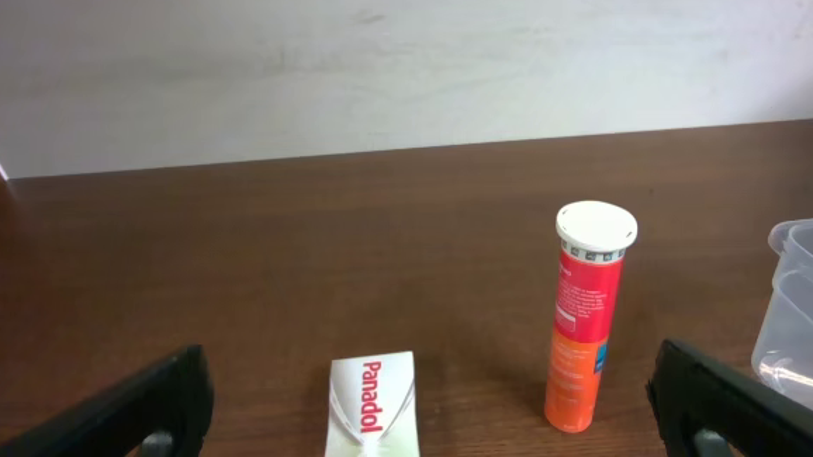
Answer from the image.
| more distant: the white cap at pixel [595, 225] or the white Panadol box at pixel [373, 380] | white Panadol box |
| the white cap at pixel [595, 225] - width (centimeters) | 3 |
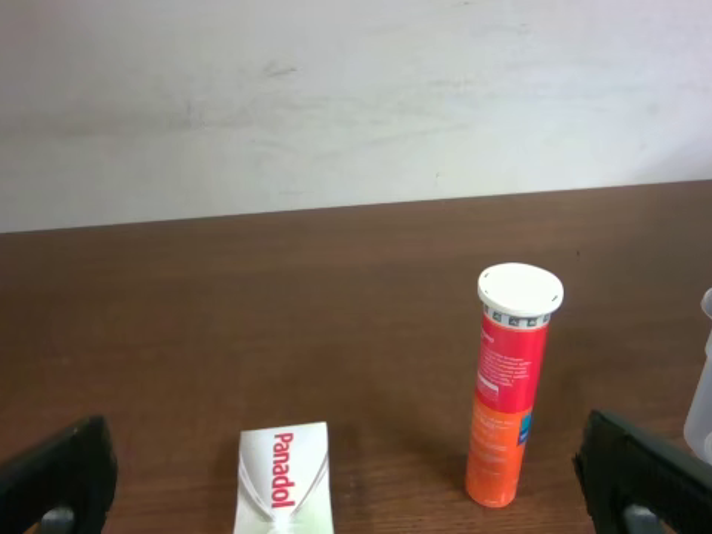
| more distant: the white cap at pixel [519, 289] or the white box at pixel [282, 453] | white box |
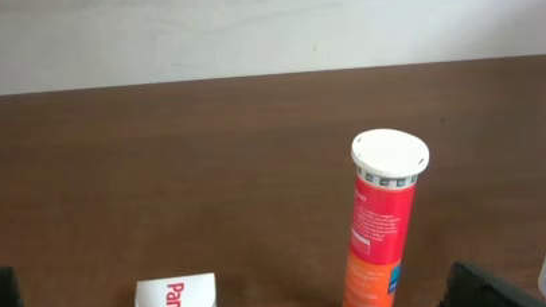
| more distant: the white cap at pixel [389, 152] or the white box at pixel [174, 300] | white box |
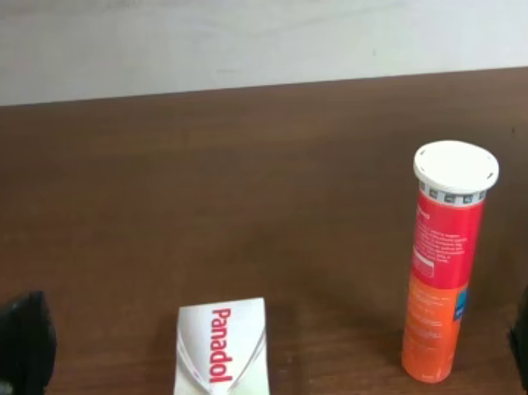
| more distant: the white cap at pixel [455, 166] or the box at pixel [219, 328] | box |
